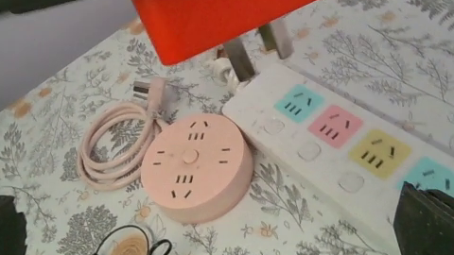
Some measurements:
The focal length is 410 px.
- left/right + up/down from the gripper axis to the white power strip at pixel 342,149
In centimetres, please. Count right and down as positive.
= (9.6, 11.8)
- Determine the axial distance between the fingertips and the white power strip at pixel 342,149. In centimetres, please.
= 19.0
